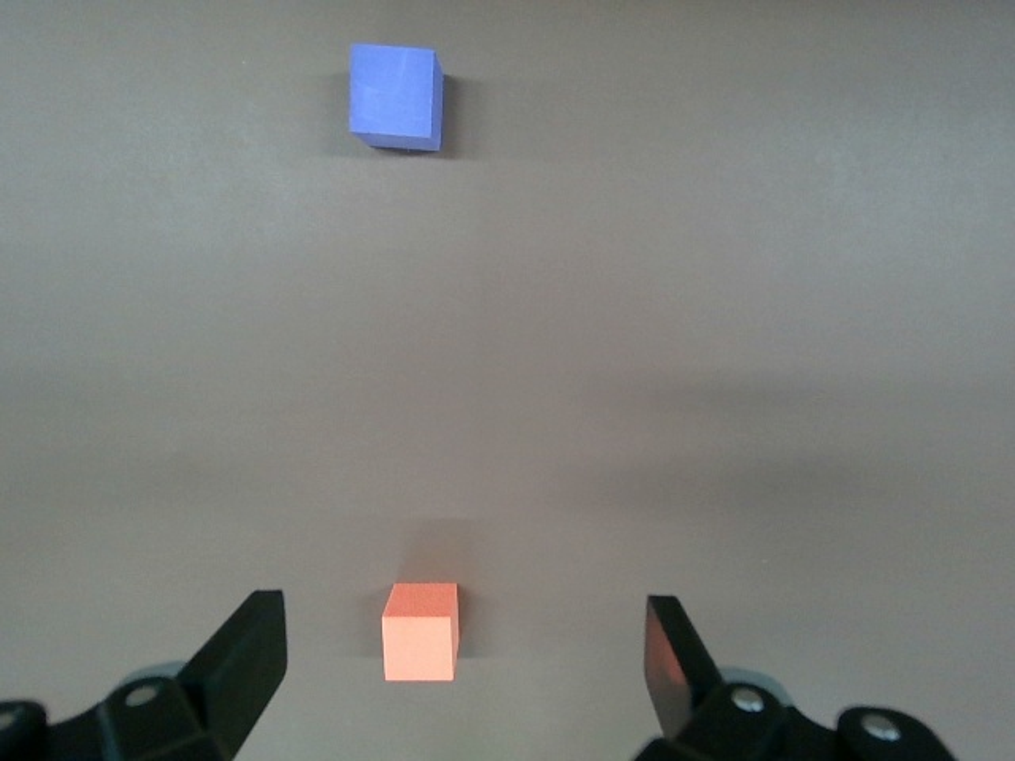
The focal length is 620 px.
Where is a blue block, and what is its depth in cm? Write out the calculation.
Position in the image: (397, 83)
Edges: (351, 96), (442, 98)
Span in the image = sqrt((442 - 351)^2 + (98 - 96)^2) = 91 px
Physical span: about 6.5 cm
Distance from the camera = focal length * physical span / span in the image = 620 * 6.5 / 91 = 44.3 cm
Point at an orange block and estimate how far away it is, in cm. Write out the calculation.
Position in the image: (421, 611)
Edges: (421, 584), (421, 680)
Span in the image = 680 - 584 = 96 px
Physical span: about 8.3 cm
Distance from the camera = focal length * physical span / span in the image = 620 * 8.3 / 96 = 53.6 cm
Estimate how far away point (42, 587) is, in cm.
58.4
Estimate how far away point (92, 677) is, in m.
0.606
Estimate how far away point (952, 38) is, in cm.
48.9
